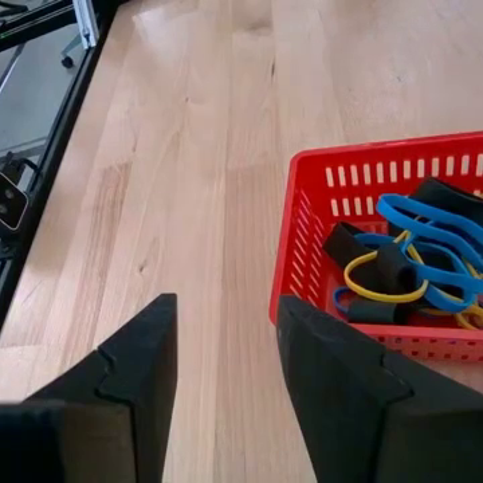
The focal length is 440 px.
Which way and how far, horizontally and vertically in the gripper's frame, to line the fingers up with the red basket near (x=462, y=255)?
4.9 in to the right, then 1.1 in down

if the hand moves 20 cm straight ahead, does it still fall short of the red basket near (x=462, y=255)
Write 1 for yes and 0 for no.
0

